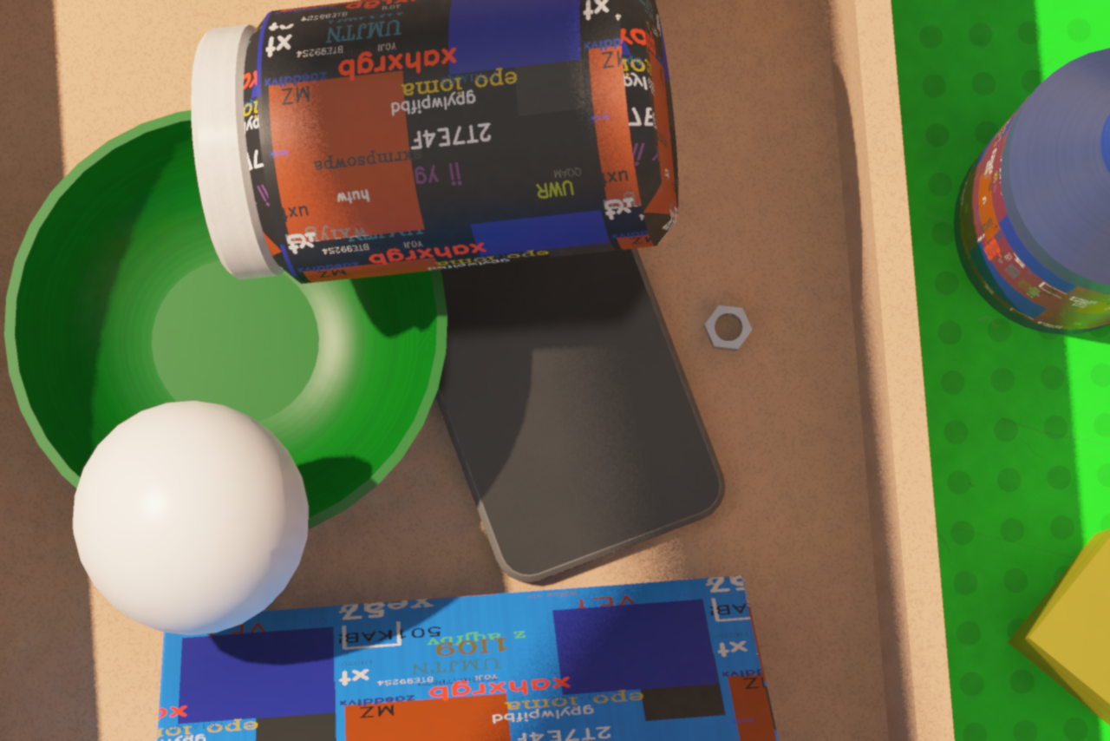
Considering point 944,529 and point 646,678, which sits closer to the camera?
point 646,678

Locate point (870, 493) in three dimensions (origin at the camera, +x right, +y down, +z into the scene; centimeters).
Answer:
(9.7, 3.8, 112.5)

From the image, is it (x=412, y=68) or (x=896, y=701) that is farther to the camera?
(x=896, y=701)

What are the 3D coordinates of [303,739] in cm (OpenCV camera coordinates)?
(-7.1, 10.5, 103.6)

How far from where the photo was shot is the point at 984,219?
108.1cm

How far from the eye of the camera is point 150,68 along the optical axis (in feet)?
3.738

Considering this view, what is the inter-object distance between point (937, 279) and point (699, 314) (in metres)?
0.076

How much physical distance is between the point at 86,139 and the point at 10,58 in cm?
3.5

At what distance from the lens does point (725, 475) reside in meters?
1.131

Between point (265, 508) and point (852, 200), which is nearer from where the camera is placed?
point (265, 508)

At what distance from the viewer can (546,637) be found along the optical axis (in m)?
1.079

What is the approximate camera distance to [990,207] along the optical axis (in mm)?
1066

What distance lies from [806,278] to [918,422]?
0.092 metres

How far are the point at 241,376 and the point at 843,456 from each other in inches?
7.39

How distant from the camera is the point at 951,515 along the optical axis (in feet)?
3.721

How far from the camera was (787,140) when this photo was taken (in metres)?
1.142

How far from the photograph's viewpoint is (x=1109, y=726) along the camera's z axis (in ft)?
3.703
